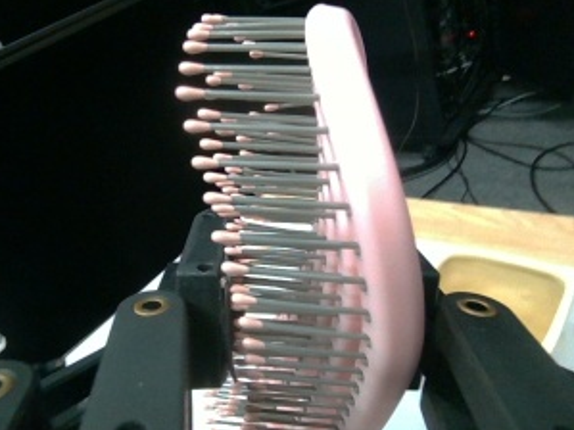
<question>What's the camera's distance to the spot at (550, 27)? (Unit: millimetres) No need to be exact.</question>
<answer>1565 mm.</answer>
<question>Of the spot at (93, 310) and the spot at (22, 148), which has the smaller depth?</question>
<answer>The spot at (22, 148).</answer>
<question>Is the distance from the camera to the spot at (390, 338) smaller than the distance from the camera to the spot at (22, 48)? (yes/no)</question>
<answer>Yes.</answer>
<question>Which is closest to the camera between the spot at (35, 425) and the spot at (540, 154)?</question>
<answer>The spot at (35, 425).</answer>
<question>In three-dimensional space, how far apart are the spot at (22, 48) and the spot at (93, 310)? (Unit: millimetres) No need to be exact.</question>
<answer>724 mm.</answer>
